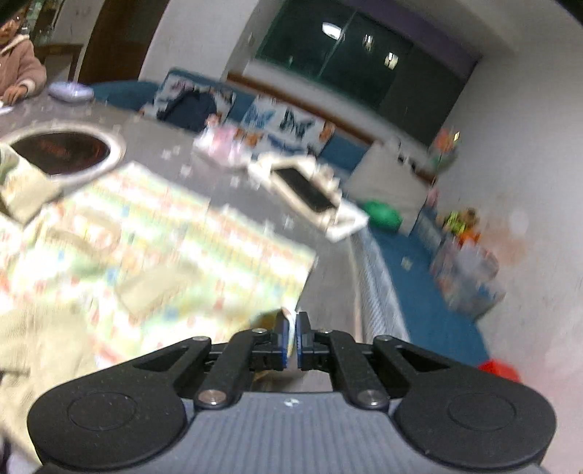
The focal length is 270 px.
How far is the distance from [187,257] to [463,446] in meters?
0.292

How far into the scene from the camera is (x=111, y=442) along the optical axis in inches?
1.31

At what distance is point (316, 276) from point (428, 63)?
2.888 m

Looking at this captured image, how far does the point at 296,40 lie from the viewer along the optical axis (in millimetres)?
2068

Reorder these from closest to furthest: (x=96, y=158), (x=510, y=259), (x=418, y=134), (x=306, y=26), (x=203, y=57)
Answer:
(x=96, y=158) → (x=510, y=259) → (x=203, y=57) → (x=306, y=26) → (x=418, y=134)

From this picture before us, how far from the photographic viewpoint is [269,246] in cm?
37.7

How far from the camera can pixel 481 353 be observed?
101.0cm

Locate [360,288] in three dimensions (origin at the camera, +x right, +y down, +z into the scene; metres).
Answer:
(0.107, 0.056, 0.408)

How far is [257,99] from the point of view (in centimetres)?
167.9

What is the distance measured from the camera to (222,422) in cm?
4.7

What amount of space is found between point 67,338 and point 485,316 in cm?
163.1

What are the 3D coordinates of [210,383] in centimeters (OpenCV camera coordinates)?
(-2.0, 3.3, 6.1)

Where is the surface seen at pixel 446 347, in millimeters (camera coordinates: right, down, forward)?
(628, 386, 924)

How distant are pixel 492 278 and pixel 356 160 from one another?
123.6 centimetres

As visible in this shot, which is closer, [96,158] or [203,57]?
[96,158]

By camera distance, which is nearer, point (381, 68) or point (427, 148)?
point (381, 68)

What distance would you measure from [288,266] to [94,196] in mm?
279

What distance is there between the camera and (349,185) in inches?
71.75

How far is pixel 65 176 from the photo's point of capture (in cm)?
29.1

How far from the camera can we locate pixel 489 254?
3.718 feet

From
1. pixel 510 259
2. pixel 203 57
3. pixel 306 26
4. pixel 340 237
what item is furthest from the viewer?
pixel 306 26

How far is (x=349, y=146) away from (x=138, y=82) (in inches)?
63.53

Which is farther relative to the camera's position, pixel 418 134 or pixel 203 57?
pixel 418 134
